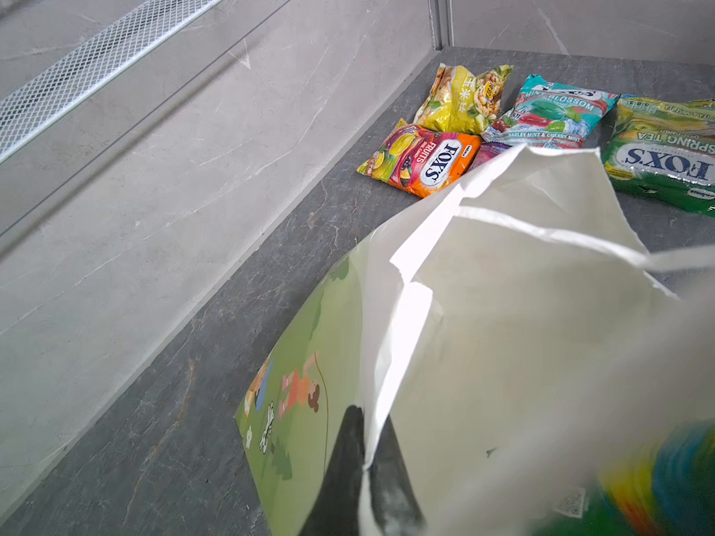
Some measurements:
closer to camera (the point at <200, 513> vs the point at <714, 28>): The point at <200, 513>.
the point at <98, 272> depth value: 40cm.
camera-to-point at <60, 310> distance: 39cm.
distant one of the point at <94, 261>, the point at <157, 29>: The point at <94, 261>.
